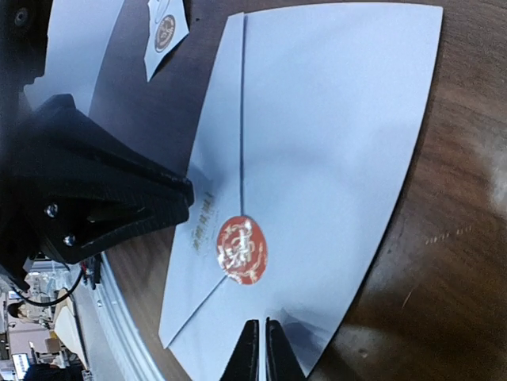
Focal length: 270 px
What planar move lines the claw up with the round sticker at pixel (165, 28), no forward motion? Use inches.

left: 3.1 inches; up: 5.3 inches

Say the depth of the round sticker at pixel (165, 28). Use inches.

about 7.3 inches

